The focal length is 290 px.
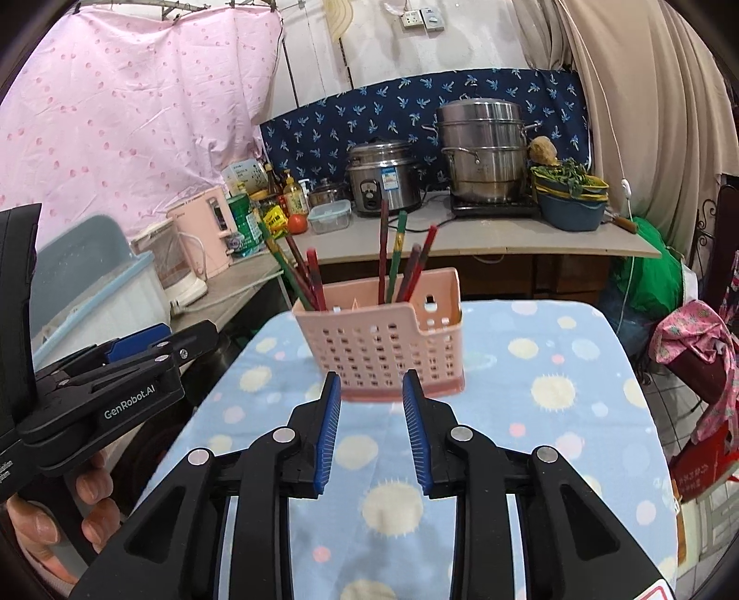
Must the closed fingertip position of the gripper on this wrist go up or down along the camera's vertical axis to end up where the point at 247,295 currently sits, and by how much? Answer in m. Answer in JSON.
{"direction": "up", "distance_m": 0.071}

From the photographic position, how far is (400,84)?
875 mm

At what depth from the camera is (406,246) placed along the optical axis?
70.2 cm

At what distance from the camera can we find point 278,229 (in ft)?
3.26

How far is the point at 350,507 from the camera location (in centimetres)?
24.6

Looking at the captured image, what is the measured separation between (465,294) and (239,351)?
0.67 metres

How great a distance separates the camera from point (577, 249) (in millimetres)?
556

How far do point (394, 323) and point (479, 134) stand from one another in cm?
67.8

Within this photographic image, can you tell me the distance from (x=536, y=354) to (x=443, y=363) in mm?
161

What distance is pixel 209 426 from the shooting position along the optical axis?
1.216 ft

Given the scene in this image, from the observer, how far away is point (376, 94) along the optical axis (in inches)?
36.28

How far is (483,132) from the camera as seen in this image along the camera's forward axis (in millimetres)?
641

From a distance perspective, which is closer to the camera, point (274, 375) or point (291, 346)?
point (274, 375)

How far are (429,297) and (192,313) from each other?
535mm

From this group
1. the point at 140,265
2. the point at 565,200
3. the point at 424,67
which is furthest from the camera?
the point at 424,67

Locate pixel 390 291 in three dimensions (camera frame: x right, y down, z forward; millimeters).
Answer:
(20, -20, 305)

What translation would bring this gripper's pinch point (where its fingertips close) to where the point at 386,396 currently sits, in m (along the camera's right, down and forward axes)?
(0.018, 0.076, 0.233)

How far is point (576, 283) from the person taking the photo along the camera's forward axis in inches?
27.82

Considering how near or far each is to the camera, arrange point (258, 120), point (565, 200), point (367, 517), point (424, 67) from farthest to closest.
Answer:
point (258, 120) > point (424, 67) > point (565, 200) > point (367, 517)

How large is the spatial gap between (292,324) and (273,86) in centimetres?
128.0

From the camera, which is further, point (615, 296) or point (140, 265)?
point (615, 296)

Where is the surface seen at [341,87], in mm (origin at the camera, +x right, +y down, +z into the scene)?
(-137, -1023, 1012)

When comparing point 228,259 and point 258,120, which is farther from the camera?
point 258,120

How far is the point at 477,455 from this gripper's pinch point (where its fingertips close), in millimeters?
69

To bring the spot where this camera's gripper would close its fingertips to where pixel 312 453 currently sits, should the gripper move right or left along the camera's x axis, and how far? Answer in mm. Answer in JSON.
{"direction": "left", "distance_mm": 18}

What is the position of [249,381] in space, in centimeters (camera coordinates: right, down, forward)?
(-20.9, 12.2, 44.9)

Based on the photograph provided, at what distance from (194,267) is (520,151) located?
101.4 cm
